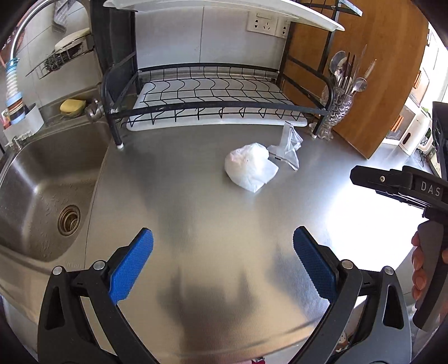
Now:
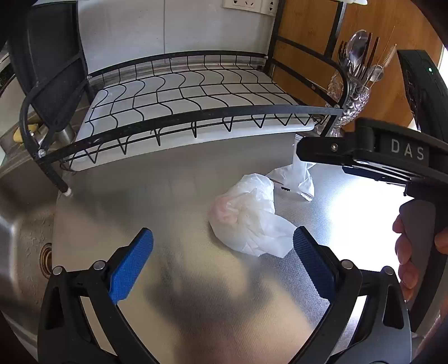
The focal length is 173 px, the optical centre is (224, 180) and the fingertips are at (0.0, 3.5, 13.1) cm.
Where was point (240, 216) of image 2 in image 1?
[243, 159]
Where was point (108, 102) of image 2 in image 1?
[156, 92]
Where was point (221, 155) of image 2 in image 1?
[236, 134]
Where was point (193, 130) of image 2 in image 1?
[220, 115]
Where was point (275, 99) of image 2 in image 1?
[278, 102]
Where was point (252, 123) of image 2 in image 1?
[258, 115]
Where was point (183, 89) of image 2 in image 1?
[213, 90]
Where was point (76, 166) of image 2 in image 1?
[136, 126]
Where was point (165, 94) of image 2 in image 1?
[201, 92]
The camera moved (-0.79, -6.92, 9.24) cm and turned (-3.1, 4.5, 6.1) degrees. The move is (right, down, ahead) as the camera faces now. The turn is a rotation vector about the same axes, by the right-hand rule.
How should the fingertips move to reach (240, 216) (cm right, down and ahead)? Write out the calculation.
Same point in image 1: (243, 159)
Lens distortion: small
Corrected for the turn = (243, 159) rotated by (3.1, -4.5, -6.1) degrees = (227, 148)
Parallax in y = 148 − 216 = -68 px
Pixels from centre = 148 − 180 = -32 px
Depth = (focal length × move down − pixels from centre × move ahead) ÷ parallax = (173 × (-6.92) − (-32) × 9.24) ÷ (-68) = (-1197.16 − (-295.68)) ÷ (-68) = -901.48 ÷ (-68) = 13.3 cm
Right of the camera = (x − centre x) × depth ÷ focal length = (240 − 224) × 13.3 ÷ 173 = 1.2 cm
Down from the camera = (y − centre y) × depth ÷ focal length = (216 − 180) × 13.3 ÷ 173 = 2.8 cm
Offset = (right, down, depth) − fingertips = (1.2, 2.8, 13.3) − (0.0, 3.5, 13.1) = (1.2, -0.7, 0.2) cm
Between the fingers? yes
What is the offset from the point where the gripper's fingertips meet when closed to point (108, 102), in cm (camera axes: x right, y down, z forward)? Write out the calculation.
Same point in image 1: (156, 92)
Lens distortion: too large to triangulate
Depth by eye ≈ 21.3 cm
Right of the camera ≈ -18.9 cm
Down from the camera ≈ -12.7 cm
Offset = (right, down, depth) − fingertips = (-18.9, -12.7, 21.3) − (0.0, 3.5, 13.1) = (-18.9, -16.2, 8.2) cm
Between the fingers? no
